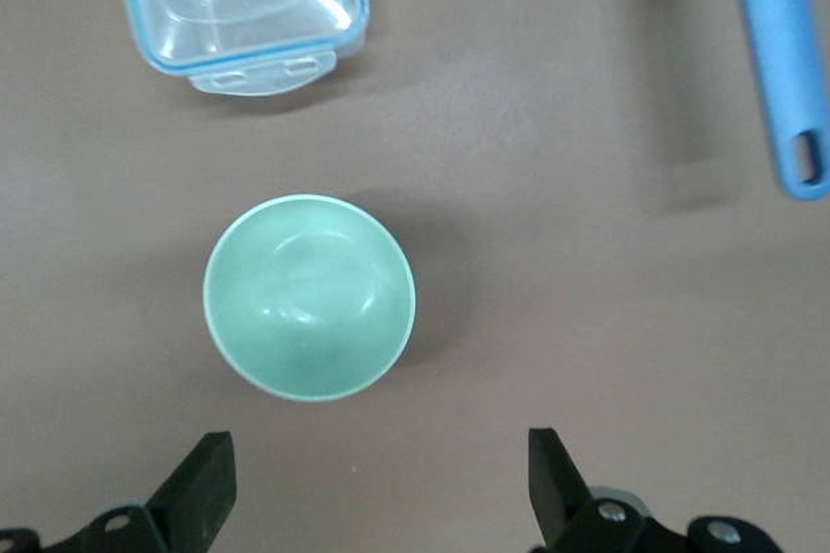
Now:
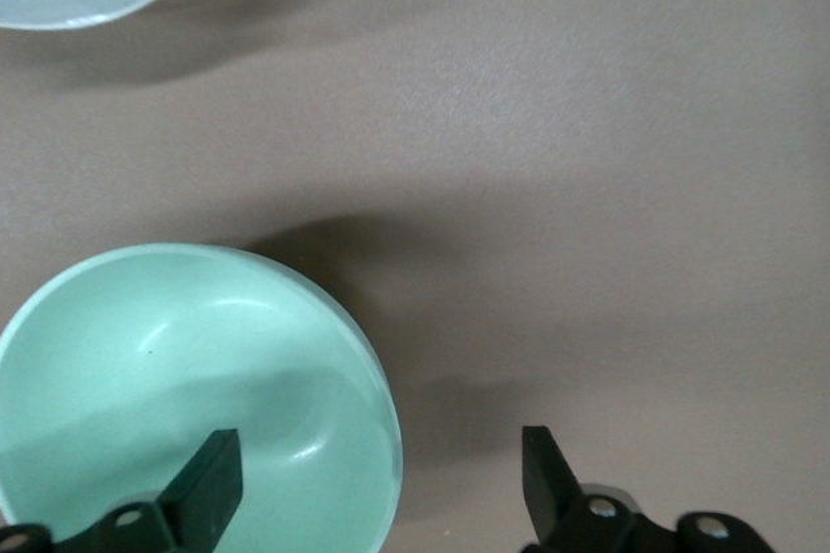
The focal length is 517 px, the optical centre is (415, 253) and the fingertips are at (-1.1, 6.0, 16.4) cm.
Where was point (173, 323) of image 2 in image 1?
[295, 239]
